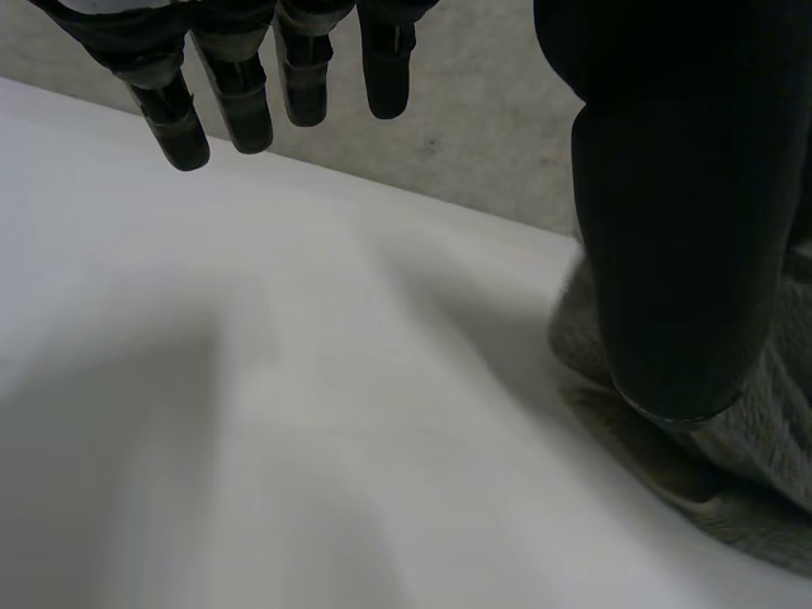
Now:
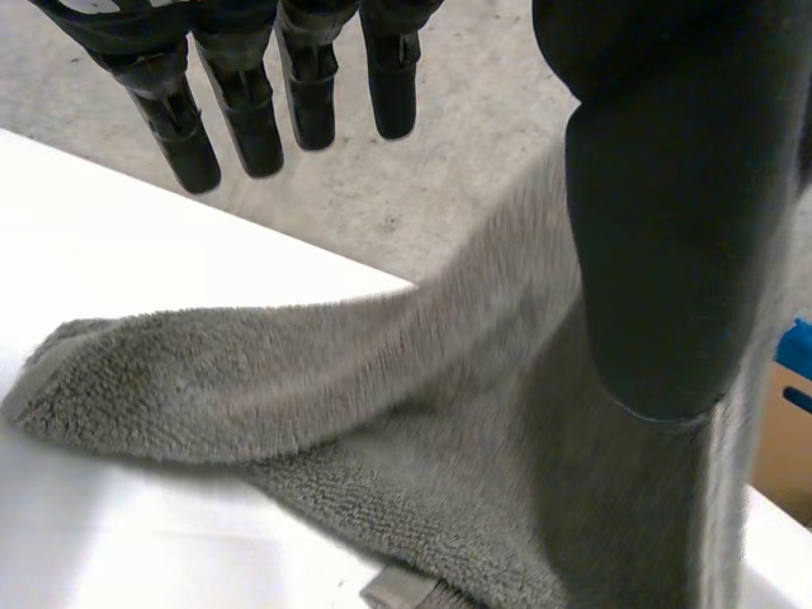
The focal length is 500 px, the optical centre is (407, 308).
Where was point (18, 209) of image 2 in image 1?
[81, 164]
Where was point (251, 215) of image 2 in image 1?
[292, 151]
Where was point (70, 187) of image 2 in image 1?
[121, 139]
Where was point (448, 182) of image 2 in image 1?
[486, 94]
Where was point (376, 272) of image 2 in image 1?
[420, 197]
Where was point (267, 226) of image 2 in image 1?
[308, 161]
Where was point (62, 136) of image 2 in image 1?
[103, 91]
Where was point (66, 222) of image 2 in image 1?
[125, 172]
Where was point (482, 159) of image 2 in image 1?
[520, 65]
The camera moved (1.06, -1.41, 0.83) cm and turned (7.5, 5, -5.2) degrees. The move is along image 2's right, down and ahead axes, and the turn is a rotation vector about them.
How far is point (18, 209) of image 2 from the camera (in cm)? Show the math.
In image 1: (81, 164)
Lens distortion: small
With the camera's turn undone = (81, 164) rotated by (-7.5, -5, 5.2) degrees = (40, 195)
Parallax in x = 40 − 18 = 22 px
Pixels from centre = 40 − 407 = -367 px
Depth = (focal length × move right − pixels from centre × move ahead) ÷ parallax = (500 × 1.06 − (-367) × 0.83) ÷ 22 = (530 − (-304.61)) ÷ 22 = 834.61 ÷ 22 = 37.9 cm
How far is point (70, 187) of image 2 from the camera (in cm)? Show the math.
In image 1: (121, 139)
Lens distortion: small
With the camera's turn undone = (121, 139) rotated by (-7.5, -5, 5.2) degrees = (87, 175)
Parallax in x = 87 − 70 = 17 px
Pixels from centre = 87 − 407 = -320 px
Depth = (focal length × move right − pixels from centre × move ahead) ÷ parallax = (500 × 1.06 − (-320) × 0.83) ÷ 17 = (530 − (-265.6)) ÷ 17 = 795.6 ÷ 17 = 46.8 cm
